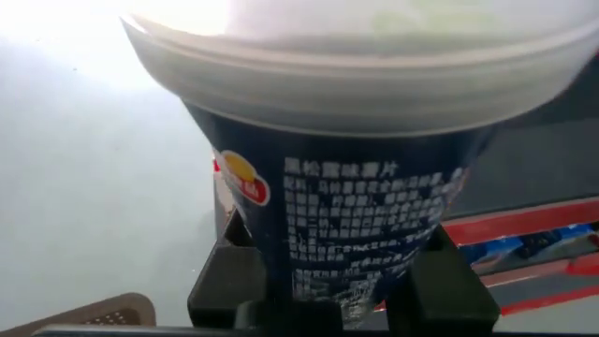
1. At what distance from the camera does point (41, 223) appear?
Around 38.9 cm.
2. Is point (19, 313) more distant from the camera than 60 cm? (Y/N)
N.
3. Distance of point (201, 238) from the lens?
Around 40.7 cm.
